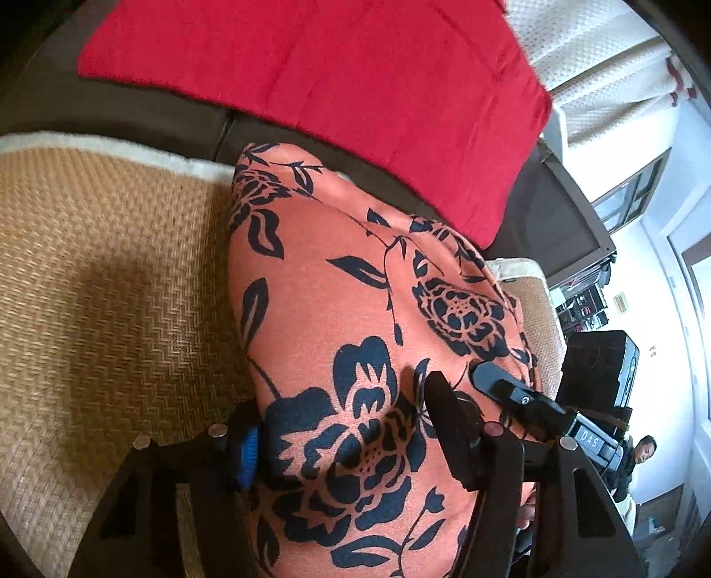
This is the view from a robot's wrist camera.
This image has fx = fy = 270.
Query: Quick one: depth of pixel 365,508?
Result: 0.085 m
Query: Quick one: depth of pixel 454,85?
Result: 0.301 m
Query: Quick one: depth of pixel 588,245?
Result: 0.607 m
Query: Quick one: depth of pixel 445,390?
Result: 0.099 m
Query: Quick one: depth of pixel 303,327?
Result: 0.094 m
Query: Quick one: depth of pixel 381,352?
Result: 0.107 m
